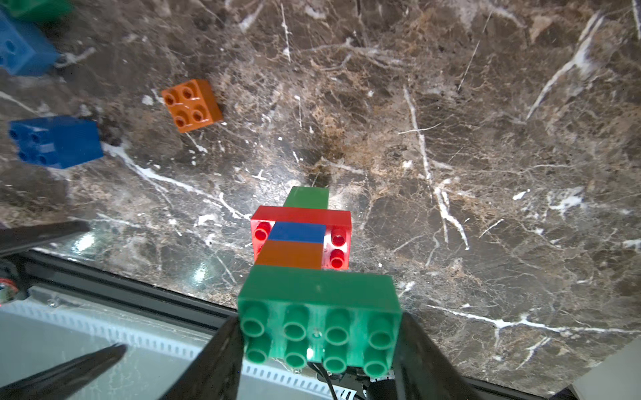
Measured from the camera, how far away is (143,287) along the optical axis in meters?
0.29

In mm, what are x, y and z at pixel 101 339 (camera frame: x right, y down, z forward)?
(-333, 200, 340)

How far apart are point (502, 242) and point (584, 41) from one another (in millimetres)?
168

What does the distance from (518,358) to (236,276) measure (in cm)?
40.3

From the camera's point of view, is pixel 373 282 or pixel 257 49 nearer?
pixel 373 282

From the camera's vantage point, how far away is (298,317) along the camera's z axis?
84 mm

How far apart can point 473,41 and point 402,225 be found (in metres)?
0.16

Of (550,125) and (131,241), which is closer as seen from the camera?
(550,125)

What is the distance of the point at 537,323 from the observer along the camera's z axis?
11.16 inches

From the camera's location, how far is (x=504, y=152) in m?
0.20

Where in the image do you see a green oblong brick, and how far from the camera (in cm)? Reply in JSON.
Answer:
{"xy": [319, 312], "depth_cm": 8.6}

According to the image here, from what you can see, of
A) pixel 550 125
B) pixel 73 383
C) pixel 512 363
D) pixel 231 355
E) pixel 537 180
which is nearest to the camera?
pixel 231 355

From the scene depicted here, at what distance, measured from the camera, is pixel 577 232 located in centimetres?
22.8

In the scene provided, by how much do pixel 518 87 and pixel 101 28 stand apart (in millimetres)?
335

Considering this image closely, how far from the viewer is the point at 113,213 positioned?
0.821ft

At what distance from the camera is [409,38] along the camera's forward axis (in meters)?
0.17

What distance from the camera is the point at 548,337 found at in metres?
0.29

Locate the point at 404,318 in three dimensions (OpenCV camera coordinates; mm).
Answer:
(33, 44, 88)
